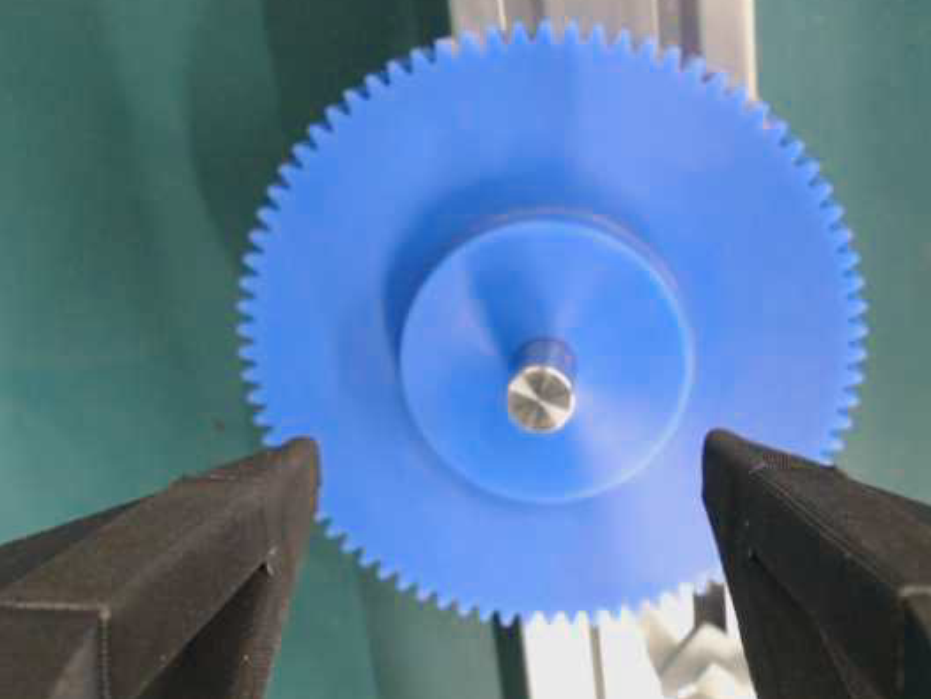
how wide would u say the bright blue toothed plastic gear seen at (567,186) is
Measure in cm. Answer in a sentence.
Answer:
From the image, the width of the bright blue toothed plastic gear seen at (567,186) is estimated at 12.0 centimetres.
